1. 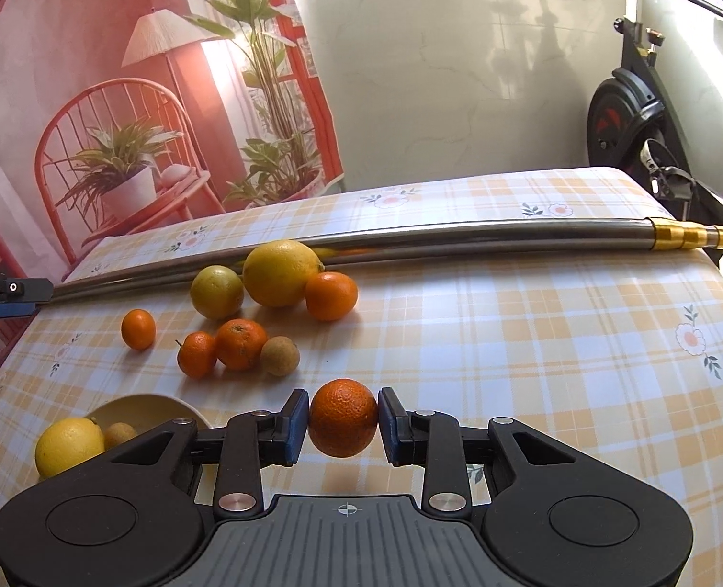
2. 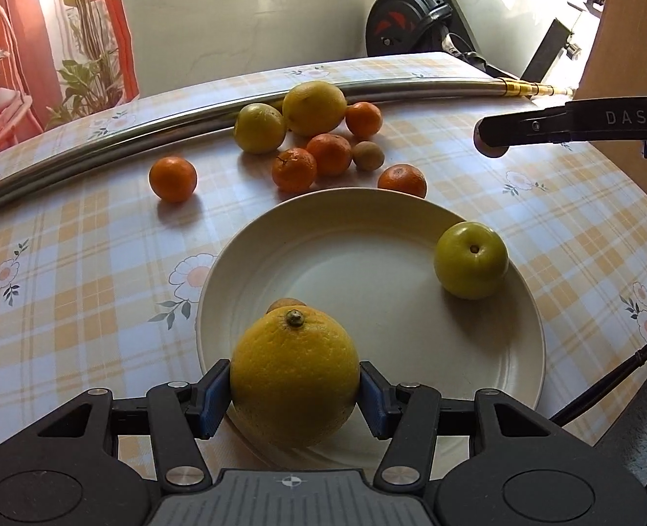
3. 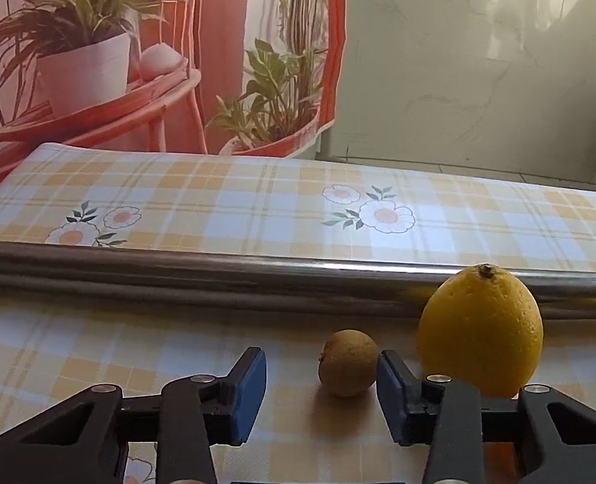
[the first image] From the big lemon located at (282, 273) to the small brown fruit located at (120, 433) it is 0.167 m.
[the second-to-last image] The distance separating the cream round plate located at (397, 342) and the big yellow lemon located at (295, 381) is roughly 0.104 m.
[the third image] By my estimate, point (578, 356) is 0.203 m from the camera.
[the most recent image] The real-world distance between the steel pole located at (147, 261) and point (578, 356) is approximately 0.232 m.
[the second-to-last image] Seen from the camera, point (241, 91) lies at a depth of 0.411 m.
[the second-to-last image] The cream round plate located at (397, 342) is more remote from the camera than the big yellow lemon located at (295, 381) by 0.090 m.
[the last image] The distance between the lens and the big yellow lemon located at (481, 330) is 0.156 m.
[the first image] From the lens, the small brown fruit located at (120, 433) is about 0.187 m away.
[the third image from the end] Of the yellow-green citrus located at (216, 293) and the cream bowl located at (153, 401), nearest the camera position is the cream bowl.
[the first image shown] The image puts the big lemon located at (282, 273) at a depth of 0.262 m.
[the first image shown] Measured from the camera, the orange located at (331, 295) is 0.252 m away.
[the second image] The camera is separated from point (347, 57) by 1.477 m.
